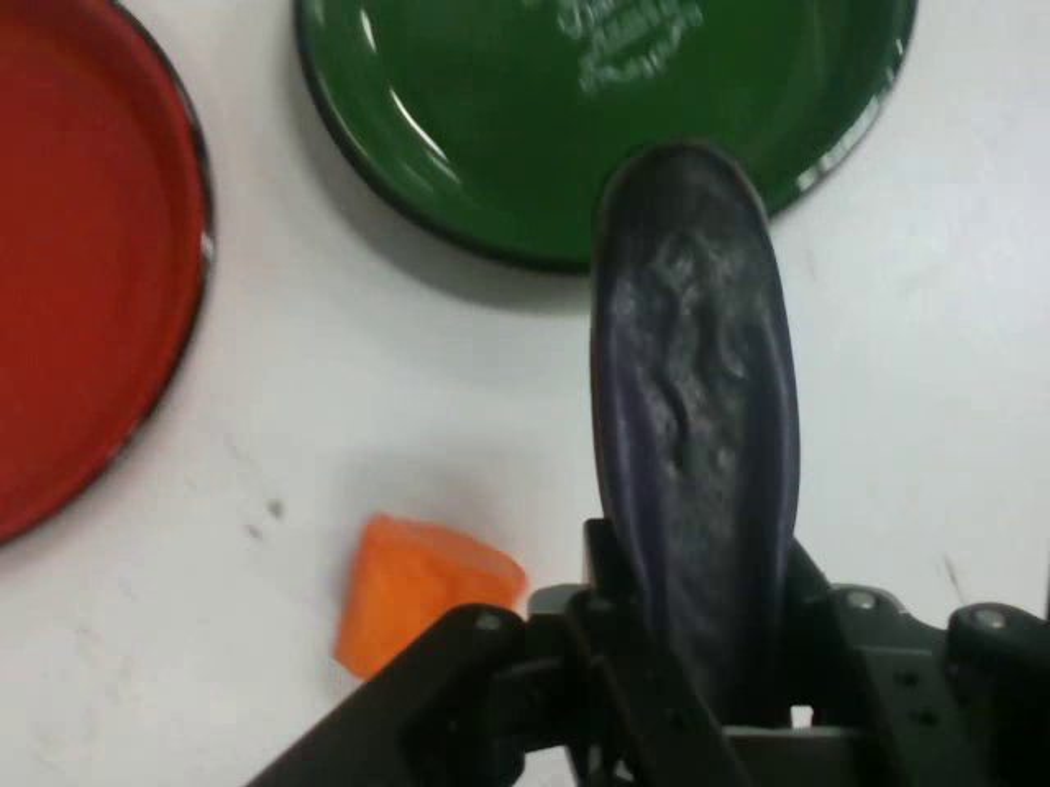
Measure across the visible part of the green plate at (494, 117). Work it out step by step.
Real size ≈ 18.3 cm
Edges: (333, 136), (863, 136)
Size in the image = 863 − 333 = 530 px
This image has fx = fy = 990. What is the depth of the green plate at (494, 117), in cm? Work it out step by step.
Depth = focal length × real size ÷ size in the image = 990 × 18.3 ÷ 530 = 34.2 cm
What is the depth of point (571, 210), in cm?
36.3
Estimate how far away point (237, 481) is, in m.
0.37
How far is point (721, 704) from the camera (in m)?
0.14
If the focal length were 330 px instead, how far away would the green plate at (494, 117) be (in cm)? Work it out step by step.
Depth = focal length × real size ÷ size in the image = 330 × 18.3 ÷ 530 = 11.4 cm
